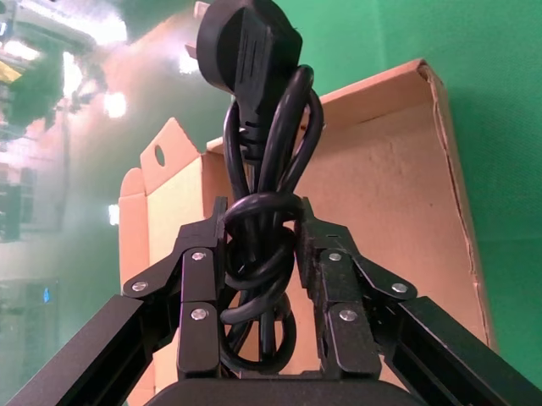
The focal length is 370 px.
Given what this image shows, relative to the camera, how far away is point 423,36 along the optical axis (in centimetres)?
26.0

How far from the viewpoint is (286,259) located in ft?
0.495

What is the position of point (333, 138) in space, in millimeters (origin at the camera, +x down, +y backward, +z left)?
(-51, -297, -48)

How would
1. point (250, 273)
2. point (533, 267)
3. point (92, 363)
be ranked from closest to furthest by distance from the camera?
point (92, 363)
point (250, 273)
point (533, 267)

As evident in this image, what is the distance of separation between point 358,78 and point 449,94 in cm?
6.6

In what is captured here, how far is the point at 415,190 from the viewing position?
256 mm

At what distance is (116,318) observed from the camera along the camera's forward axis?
3.68 inches

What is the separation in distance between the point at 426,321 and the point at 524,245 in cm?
16.0

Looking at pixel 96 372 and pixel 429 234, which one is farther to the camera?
pixel 429 234

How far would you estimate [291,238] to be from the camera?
15.4cm

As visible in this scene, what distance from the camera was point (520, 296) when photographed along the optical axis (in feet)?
0.723

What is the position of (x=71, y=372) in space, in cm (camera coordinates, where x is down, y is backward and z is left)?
(3.8, -7.7, 4.4)

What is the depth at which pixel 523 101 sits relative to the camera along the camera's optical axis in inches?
8.86

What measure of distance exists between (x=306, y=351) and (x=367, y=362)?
23.0 centimetres

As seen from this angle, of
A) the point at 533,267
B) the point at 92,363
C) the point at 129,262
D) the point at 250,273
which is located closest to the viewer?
the point at 92,363

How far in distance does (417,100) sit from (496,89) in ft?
0.144

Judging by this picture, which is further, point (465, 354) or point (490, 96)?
point (490, 96)

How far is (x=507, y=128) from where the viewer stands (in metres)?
0.229

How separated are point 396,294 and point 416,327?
11mm

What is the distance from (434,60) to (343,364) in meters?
0.236

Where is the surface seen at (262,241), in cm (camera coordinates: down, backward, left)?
(1.6, -14.8, 0.4)

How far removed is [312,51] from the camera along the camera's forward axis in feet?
1.020

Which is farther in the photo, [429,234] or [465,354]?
[429,234]
